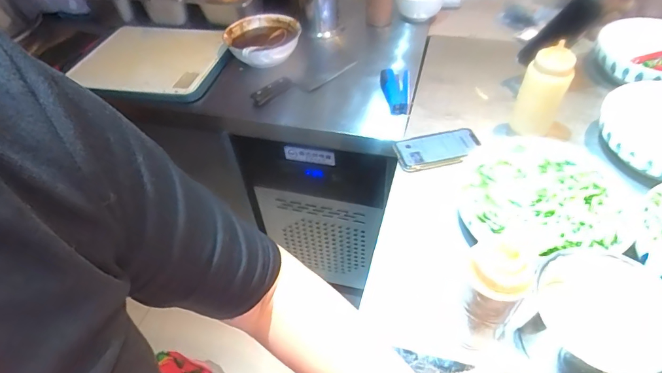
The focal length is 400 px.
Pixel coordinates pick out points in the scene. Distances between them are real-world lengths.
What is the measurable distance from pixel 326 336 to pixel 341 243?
27.95 inches

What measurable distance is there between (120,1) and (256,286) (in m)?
1.057

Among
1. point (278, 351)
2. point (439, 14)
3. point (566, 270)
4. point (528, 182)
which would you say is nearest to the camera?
point (278, 351)

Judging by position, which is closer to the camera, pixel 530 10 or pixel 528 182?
pixel 528 182

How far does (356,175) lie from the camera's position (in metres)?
0.857

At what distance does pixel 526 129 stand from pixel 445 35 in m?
0.404

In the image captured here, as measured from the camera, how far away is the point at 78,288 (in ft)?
0.550

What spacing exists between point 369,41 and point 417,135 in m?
0.408

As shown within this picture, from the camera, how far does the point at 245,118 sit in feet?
2.769

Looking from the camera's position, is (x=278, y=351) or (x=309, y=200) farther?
(x=309, y=200)

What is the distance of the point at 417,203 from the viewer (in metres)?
0.660

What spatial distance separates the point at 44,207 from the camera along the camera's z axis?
163 mm

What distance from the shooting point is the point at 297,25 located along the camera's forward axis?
37.26 inches

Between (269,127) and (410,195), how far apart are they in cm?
34.0

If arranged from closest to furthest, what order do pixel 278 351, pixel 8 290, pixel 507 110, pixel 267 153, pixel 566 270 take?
pixel 8 290 → pixel 278 351 → pixel 566 270 → pixel 507 110 → pixel 267 153

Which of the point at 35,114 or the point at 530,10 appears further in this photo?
the point at 530,10

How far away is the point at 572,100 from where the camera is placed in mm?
816

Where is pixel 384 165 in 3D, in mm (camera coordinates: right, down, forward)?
(108, -41, 802)

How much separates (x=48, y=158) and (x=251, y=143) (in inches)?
28.27

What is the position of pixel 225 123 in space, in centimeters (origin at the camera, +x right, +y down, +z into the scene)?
(-22.6, -13.5, 85.5)

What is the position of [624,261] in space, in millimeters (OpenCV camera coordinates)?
(335, 86, 457)

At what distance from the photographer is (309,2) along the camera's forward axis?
995mm

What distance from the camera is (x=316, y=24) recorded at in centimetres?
105.3
